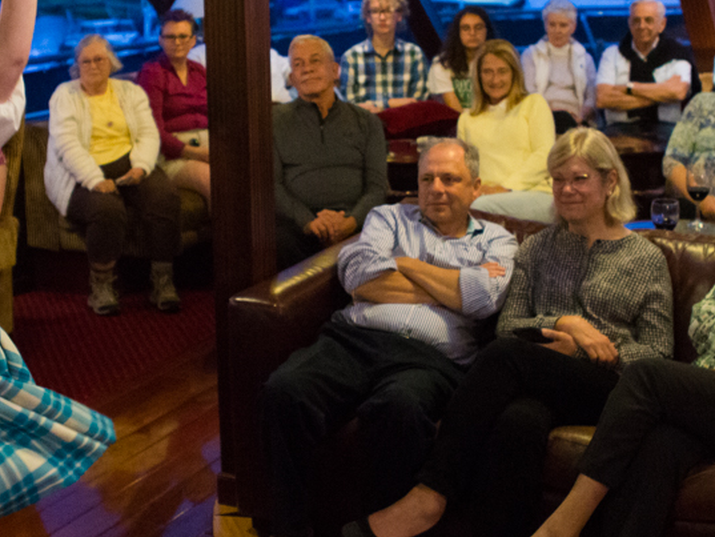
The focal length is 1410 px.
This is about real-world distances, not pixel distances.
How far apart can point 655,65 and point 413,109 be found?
1.51 m

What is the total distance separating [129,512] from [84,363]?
151 centimetres

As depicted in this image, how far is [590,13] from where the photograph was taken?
8385mm

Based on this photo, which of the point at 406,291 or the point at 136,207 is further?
the point at 136,207

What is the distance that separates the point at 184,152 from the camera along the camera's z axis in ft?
21.6

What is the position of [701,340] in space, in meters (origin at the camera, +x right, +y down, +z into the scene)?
(0.84, 0.18, 3.51)

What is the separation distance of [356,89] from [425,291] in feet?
11.0

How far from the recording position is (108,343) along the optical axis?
578cm

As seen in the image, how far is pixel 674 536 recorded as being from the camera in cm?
326

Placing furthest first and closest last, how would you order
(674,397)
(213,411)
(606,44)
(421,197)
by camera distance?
(606,44) > (213,411) > (421,197) > (674,397)

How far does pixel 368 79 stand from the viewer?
692 cm

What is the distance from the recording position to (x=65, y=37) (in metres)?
8.75

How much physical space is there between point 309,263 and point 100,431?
56.5 inches

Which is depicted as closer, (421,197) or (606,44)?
(421,197)

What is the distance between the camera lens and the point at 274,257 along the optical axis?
13.4 ft

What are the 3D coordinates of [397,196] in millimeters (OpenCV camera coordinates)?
(164, -299, 5837)

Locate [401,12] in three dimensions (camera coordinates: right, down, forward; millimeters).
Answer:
(225, -1318, 7228)

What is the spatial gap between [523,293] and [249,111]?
907 mm

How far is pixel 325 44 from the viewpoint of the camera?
528 cm

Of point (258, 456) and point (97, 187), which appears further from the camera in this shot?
point (97, 187)

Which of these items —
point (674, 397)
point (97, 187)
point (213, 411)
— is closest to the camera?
point (674, 397)

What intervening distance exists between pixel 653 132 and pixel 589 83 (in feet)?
1.39

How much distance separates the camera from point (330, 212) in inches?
205
